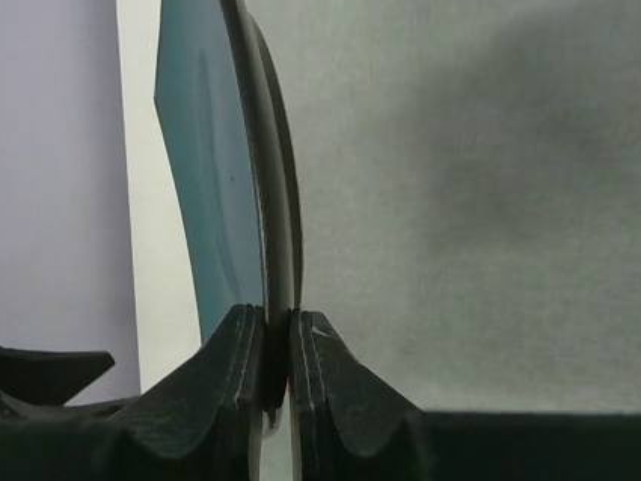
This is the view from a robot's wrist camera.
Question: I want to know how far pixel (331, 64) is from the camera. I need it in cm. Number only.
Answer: 45.3

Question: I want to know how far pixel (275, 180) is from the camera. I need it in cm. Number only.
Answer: 13.4

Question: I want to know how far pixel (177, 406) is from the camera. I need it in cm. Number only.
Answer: 8.4

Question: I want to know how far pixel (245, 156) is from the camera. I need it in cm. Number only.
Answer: 13.6

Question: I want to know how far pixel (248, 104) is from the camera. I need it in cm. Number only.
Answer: 13.1

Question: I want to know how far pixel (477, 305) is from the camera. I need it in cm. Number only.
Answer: 37.2

